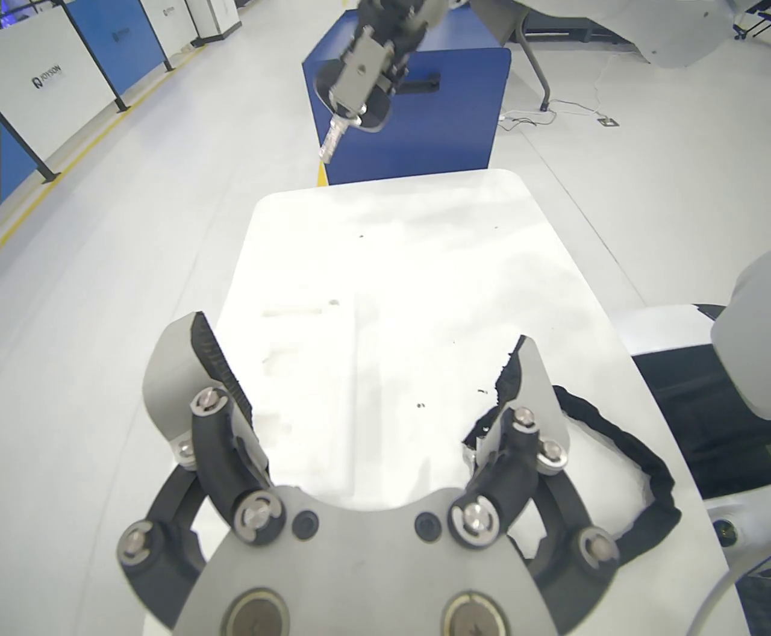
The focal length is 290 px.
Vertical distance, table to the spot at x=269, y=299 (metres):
0.029
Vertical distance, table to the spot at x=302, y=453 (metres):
0.033
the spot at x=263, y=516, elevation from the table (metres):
0.296
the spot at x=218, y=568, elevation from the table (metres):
0.297
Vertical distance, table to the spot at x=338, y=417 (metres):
0.035
